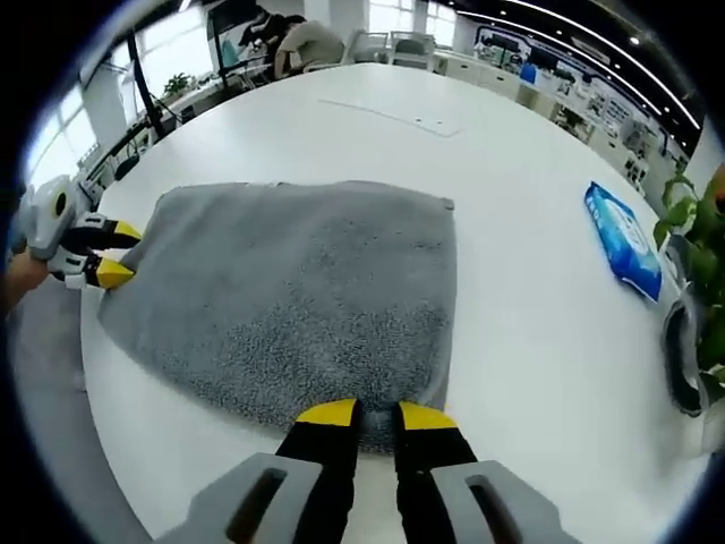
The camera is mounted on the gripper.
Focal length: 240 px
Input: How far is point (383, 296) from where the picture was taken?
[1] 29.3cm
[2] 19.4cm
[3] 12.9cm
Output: 3
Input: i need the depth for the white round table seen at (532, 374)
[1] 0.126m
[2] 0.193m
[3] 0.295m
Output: 1
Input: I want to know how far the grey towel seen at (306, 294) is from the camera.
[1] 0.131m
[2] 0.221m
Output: 1
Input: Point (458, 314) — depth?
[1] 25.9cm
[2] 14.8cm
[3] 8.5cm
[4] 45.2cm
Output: 2
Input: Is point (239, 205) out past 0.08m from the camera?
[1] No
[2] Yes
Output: 2
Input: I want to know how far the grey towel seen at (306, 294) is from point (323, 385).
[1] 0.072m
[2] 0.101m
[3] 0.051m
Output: 3
